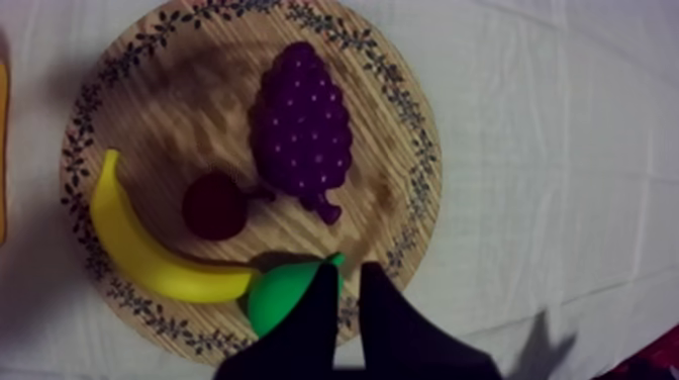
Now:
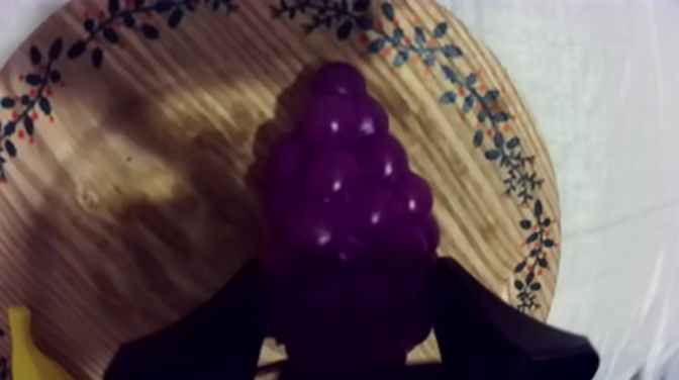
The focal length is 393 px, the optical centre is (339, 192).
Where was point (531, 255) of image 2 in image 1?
[421, 163]
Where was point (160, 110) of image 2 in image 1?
[225, 55]
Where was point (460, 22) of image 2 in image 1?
[377, 29]
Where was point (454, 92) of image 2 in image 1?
[371, 64]
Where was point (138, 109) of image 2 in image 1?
[214, 53]
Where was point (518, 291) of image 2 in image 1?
[413, 187]
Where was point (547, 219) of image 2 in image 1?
[429, 142]
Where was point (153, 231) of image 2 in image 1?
[208, 116]
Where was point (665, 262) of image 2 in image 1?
[549, 212]
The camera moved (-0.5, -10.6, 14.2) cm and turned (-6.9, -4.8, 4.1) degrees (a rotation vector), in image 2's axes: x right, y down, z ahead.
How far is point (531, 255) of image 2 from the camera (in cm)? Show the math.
Match in image 1: (421, 163)
Lens distortion: too large to triangulate
Estimated depth ≈ 19.0 cm
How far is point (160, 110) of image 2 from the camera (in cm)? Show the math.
Match in image 1: (225, 55)
Lens distortion: too large to triangulate
Estimated depth ≈ 14.1 cm
